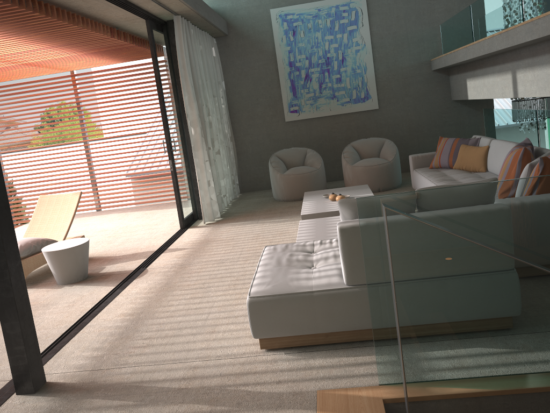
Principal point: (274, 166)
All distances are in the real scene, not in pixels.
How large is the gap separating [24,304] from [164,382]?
0.96 metres

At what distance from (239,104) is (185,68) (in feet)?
7.89

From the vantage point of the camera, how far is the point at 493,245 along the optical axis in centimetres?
228

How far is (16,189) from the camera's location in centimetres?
961

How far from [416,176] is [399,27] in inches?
134

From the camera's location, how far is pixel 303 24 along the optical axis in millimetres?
8593

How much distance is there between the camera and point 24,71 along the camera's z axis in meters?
8.35

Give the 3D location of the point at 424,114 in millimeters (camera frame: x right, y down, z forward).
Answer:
(2721, -951, 8634)

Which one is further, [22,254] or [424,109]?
[424,109]

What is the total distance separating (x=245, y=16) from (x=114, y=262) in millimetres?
5159

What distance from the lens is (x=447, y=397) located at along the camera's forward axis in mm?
2280

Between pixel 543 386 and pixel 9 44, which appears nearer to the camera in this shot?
pixel 543 386

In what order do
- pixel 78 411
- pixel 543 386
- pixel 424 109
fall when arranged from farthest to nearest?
pixel 424 109
pixel 78 411
pixel 543 386

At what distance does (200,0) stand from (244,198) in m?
3.41

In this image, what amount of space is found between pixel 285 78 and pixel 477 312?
22.6 ft

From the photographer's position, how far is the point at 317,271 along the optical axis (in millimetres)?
3090

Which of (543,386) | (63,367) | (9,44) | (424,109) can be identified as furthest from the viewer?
(424,109)

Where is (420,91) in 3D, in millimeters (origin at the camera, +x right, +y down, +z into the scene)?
(2627, -1363, 8582)

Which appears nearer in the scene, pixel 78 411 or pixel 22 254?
pixel 78 411

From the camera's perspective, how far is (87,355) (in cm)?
322

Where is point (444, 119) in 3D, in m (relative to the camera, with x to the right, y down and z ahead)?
(3.08, -0.86, 8.60)

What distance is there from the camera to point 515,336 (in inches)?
91.7

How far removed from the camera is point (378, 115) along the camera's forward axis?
8.71 m
